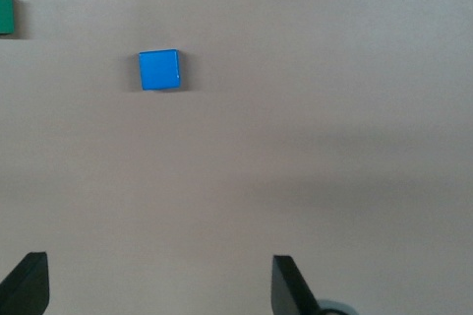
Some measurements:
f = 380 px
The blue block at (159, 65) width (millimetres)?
50 mm

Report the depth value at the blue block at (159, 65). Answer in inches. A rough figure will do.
20 in

